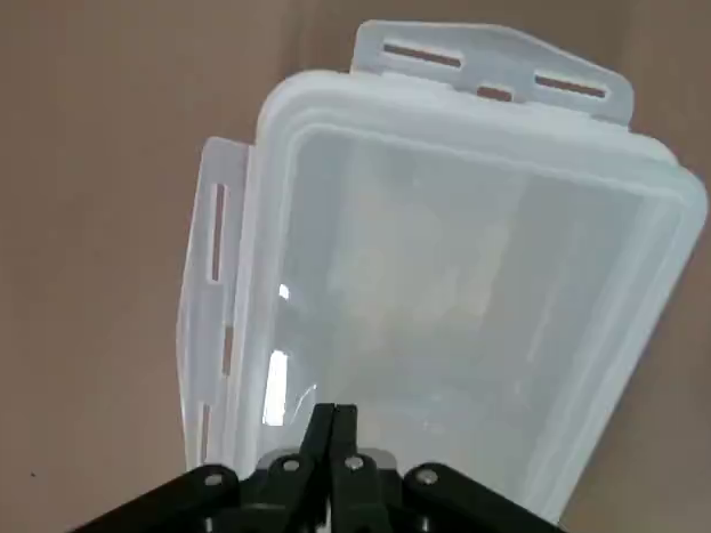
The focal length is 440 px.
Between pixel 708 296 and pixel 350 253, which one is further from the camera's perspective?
pixel 708 296

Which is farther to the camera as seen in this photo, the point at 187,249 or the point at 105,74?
the point at 187,249

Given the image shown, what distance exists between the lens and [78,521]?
365mm

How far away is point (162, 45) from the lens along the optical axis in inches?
9.28

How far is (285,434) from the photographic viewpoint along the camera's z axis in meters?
0.254

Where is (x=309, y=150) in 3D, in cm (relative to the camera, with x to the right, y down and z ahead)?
(-2.1, -5.2, 19.9)

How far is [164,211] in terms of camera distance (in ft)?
0.886

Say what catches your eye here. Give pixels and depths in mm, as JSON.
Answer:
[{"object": "lid", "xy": [473, 277], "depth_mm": 255}]

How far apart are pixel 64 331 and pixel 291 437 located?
0.176 meters

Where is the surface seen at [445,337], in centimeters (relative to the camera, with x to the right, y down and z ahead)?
(5.5, 4.3, 27.0)

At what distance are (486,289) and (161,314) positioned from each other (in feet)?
0.692

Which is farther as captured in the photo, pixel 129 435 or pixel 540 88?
pixel 129 435

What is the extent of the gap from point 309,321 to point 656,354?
0.249 metres

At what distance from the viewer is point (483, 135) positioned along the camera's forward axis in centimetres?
15.1

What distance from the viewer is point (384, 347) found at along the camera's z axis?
0.886 feet

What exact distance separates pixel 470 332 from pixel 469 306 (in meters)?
0.017

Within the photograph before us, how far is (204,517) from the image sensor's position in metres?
0.095

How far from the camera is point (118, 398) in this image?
0.321 meters
